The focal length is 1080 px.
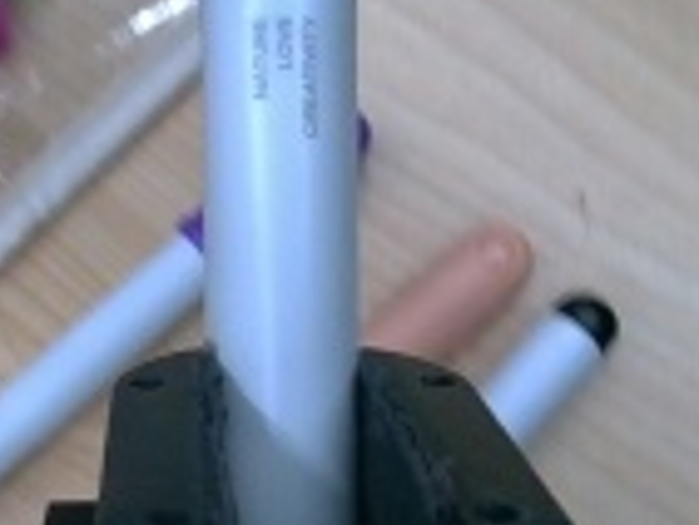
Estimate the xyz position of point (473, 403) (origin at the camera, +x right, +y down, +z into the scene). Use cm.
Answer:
(1.1, 1.3, 9.7)

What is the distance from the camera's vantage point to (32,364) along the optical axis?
0.726 feet

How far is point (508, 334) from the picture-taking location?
24.0 cm

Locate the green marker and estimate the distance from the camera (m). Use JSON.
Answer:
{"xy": [280, 160], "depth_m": 0.107}

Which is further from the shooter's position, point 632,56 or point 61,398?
point 632,56

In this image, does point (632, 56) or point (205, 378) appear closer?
point (205, 378)

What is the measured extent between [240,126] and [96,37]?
0.539 feet

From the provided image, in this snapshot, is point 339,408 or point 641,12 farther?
point 641,12

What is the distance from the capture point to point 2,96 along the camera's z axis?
25.4 cm

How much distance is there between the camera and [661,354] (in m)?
0.239

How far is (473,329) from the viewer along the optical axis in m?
0.239

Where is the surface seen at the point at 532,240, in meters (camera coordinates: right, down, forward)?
(0.039, -0.004, 0.247)

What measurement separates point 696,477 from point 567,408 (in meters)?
0.029

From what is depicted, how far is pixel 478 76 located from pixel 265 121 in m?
0.158

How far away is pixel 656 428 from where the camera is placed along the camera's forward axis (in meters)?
0.234

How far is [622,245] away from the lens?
24.7cm

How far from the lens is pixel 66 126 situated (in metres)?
0.251

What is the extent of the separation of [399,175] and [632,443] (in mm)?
77
